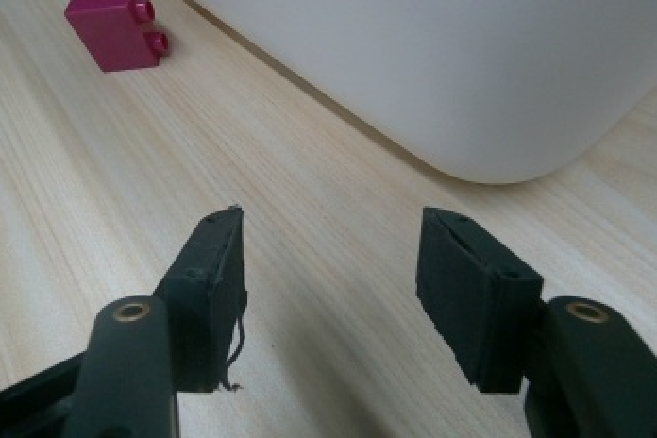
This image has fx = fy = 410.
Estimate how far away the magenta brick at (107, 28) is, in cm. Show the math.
Physical span ≈ 3.4 cm
Opposite edges: (72, 28), (153, 28)
Span in pixels = 153 - 72 = 81 px
Distance from the camera = focal length * physical span / span in pixels = 410 * 3.4 / 81 = 17.2 cm
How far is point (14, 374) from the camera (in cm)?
12.8
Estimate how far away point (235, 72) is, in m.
0.186
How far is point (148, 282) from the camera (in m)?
0.138
